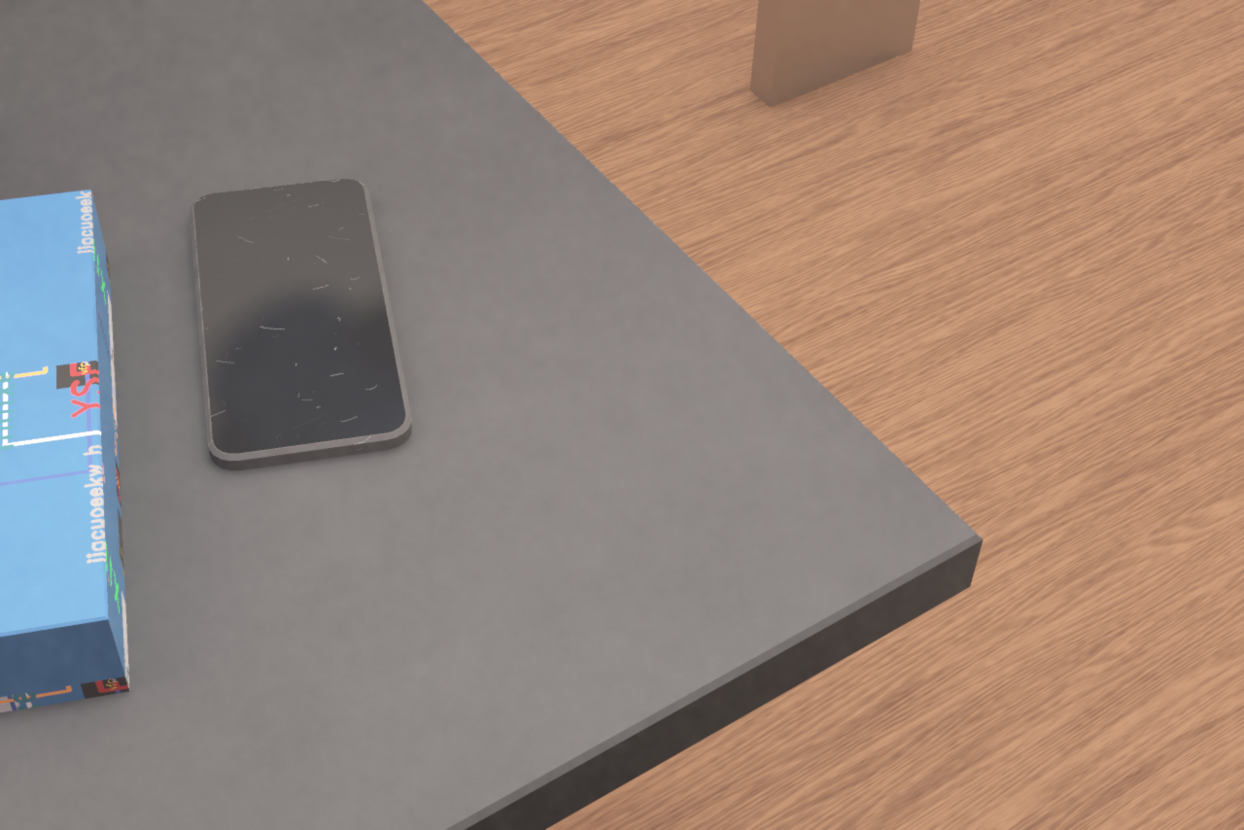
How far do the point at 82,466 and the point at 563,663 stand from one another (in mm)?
165

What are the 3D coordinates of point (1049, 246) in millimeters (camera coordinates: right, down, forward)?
(459, -181, 1886)

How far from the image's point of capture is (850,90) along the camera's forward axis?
207.1 cm

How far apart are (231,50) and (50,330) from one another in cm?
22.6

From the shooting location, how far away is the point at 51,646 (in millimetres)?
518

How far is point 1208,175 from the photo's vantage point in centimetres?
197.9

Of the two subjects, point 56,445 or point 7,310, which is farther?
point 7,310

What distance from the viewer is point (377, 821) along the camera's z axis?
1.686 feet

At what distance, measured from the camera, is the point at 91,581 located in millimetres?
524

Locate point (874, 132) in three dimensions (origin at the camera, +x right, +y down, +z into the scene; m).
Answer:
(0.290, -0.324, 2.016)

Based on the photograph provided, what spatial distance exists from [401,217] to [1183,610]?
105.7 cm

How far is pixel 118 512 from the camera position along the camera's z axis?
582 millimetres

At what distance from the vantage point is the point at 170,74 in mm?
765

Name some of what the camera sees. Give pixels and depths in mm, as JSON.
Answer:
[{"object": "phone", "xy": [295, 326], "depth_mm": 646}]

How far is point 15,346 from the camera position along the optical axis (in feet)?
1.94

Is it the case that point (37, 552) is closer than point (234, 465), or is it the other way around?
point (37, 552)

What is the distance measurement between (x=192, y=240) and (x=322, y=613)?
18.7 centimetres

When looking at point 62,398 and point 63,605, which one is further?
point 62,398
